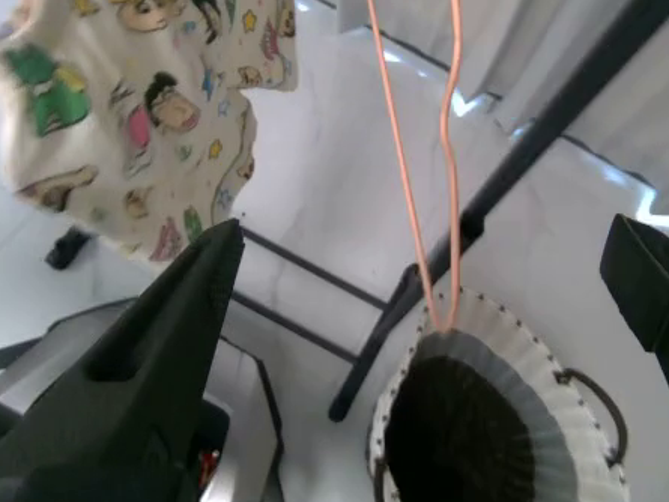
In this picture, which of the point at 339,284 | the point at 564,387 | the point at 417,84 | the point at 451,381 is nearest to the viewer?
the point at 564,387

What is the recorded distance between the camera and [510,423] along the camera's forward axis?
0.962 m

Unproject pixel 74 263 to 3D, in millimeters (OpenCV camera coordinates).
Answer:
(-594, 29, 1182)

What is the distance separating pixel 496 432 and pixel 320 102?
945 mm

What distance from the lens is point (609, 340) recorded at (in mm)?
1185

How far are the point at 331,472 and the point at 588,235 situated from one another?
89.7 cm

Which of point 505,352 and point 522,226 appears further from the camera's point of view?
point 522,226

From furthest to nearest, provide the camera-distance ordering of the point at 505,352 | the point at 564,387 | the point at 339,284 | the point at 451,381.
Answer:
1. the point at 339,284
2. the point at 451,381
3. the point at 505,352
4. the point at 564,387

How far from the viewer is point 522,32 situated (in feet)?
3.638

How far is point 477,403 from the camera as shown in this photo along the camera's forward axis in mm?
1007

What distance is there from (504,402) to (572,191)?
2.174ft

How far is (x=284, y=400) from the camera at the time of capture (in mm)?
1109

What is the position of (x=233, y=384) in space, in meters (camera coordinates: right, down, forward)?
(-0.165, 0.221, 0.834)

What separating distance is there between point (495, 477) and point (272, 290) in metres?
0.641

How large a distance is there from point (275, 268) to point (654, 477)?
104.7 centimetres

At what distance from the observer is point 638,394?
1.147m

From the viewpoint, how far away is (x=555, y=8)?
998 mm

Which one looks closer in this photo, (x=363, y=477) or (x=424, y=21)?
(x=363, y=477)

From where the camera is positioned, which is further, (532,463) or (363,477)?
(363,477)

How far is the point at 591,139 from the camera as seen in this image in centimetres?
127.8

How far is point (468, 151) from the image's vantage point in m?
1.325

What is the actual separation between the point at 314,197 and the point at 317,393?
18.96 inches

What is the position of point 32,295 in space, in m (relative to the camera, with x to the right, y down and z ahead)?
(-0.670, 0.098, 1.157)
